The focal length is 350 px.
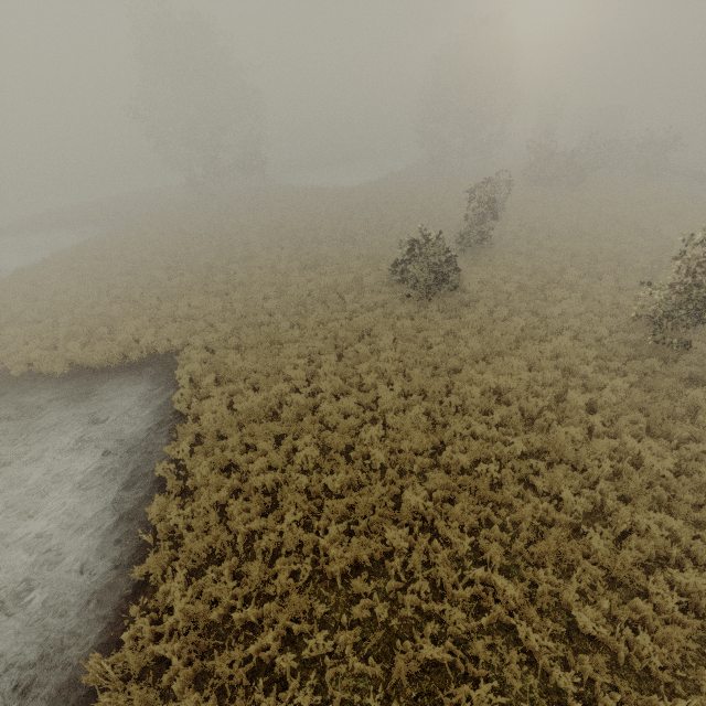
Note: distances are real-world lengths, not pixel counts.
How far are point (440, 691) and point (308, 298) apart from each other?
13.9m

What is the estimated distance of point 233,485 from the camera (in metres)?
8.73

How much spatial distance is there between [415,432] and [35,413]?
12.9m

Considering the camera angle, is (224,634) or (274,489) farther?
(274,489)

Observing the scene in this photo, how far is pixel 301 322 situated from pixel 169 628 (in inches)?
426

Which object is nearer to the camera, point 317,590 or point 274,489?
point 317,590

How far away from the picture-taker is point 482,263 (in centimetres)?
1889

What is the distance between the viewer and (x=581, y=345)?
480 inches

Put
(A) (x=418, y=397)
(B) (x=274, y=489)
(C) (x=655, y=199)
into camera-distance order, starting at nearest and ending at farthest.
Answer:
1. (B) (x=274, y=489)
2. (A) (x=418, y=397)
3. (C) (x=655, y=199)

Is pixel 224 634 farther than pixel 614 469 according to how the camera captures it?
No

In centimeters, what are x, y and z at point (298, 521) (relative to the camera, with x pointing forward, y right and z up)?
(760, -118, -362)

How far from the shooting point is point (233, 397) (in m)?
11.3

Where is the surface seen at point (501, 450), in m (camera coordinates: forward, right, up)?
(8.90, 3.74, -2.46)

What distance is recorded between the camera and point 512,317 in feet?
45.9

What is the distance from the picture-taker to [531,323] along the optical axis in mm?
13508

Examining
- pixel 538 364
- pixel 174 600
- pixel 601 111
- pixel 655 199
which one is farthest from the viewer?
pixel 601 111

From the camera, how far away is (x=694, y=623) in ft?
18.5

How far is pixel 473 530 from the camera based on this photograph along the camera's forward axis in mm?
7504

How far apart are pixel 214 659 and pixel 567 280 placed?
18.2 m

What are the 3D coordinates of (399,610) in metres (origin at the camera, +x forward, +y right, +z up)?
(6.41, 0.85, -4.67)

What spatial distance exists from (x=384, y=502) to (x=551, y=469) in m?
3.77
